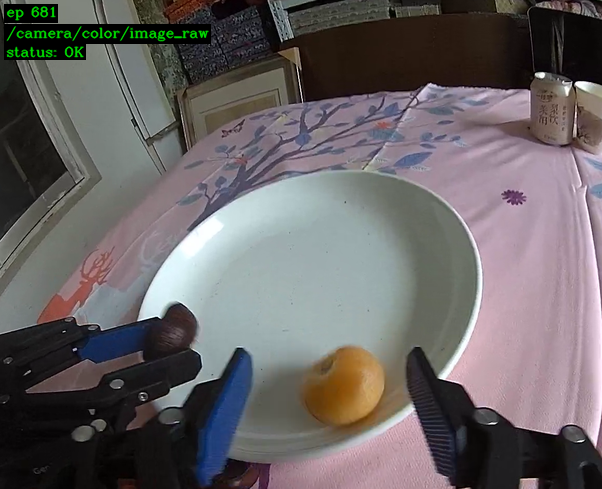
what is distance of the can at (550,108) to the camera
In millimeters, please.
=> 284 millimeters
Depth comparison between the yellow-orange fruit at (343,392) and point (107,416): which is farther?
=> the yellow-orange fruit at (343,392)
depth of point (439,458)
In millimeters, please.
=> 62 millimeters
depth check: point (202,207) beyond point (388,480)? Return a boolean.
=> true
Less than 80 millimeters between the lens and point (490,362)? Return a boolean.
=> false
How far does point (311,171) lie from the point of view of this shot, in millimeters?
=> 407 millimeters
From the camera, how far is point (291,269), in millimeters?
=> 266 millimeters
